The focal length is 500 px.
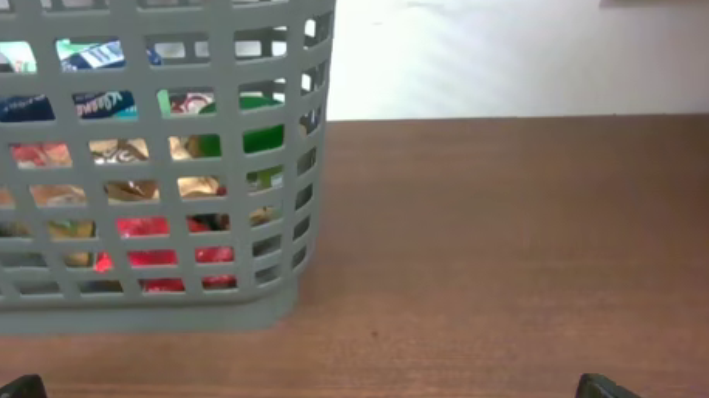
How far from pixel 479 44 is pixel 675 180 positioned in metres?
0.245

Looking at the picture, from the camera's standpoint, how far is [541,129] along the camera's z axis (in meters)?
0.610

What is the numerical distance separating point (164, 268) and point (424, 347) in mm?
167

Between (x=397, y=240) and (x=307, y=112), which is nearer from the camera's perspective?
(x=307, y=112)

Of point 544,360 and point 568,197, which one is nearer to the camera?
point 544,360

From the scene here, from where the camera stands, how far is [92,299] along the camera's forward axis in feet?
0.948

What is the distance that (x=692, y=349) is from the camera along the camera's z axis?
1.069 ft

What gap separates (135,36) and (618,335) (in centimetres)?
32.9

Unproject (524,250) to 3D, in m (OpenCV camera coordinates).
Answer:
(0.133, 0.041, 0.408)

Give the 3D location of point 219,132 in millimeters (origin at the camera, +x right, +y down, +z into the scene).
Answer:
(-64, -31, 232)

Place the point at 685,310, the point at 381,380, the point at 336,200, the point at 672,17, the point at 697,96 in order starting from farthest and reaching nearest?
the point at 697,96 → the point at 672,17 → the point at 336,200 → the point at 685,310 → the point at 381,380

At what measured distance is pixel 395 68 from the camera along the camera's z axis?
1.953 feet

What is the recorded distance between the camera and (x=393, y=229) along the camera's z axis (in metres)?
0.425

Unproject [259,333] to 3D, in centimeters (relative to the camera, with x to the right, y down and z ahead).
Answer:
(-6.3, 8.8, 32.2)

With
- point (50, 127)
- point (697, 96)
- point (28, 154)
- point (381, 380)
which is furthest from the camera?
point (697, 96)

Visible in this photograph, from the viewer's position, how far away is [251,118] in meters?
0.235

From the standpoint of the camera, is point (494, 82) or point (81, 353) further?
point (494, 82)

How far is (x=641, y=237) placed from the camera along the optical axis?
42.7cm

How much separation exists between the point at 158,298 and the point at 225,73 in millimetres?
149

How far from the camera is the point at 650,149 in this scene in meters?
0.570

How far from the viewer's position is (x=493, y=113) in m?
0.638

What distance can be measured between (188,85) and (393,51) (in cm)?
40.6

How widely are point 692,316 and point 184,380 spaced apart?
0.335 meters
